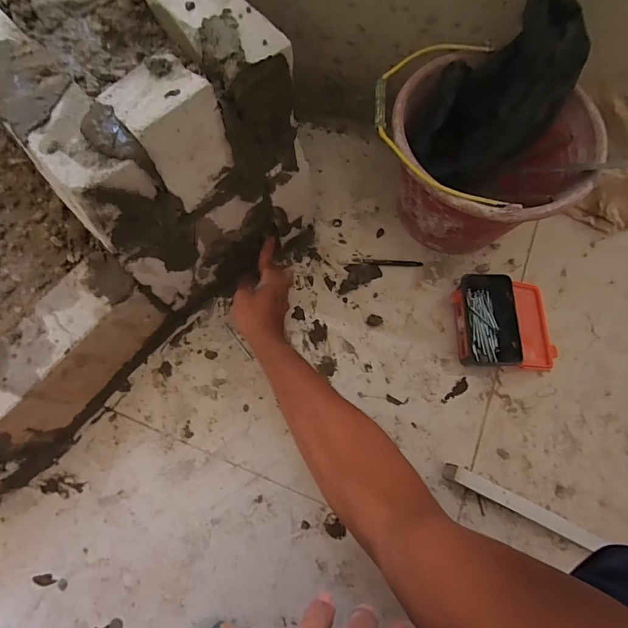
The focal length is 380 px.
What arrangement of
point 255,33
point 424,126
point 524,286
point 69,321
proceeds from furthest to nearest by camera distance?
1. point 524,286
2. point 424,126
3. point 69,321
4. point 255,33

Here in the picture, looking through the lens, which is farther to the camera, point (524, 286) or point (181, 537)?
point (524, 286)

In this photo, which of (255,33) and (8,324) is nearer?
(255,33)

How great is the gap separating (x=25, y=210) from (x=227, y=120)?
33.2 centimetres

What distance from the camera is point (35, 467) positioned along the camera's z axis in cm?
53.9

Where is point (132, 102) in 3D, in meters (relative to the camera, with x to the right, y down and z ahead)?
(-0.167, -0.196, 0.353)

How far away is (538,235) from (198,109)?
586mm

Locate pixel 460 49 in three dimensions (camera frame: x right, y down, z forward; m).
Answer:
(0.215, -0.386, 0.558)

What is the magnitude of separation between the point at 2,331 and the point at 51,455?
7.80 inches

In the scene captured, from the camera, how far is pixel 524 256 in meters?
0.660

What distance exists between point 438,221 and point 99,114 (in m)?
0.444

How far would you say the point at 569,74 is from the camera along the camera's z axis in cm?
46.9

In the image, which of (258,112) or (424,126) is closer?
(258,112)

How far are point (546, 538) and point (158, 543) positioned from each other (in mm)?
542

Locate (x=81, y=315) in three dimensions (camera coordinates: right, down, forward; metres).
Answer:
(-0.283, 0.002, 0.464)

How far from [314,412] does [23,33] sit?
48.3 cm

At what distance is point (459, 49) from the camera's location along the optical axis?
1.849 ft

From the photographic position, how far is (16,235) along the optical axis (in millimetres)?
509

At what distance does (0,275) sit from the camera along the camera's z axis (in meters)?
0.492

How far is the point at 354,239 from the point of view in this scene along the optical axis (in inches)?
26.51

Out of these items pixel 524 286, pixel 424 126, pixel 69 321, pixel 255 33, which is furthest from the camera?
pixel 524 286

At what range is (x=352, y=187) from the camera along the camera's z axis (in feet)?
2.288

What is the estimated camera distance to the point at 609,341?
2.028 feet
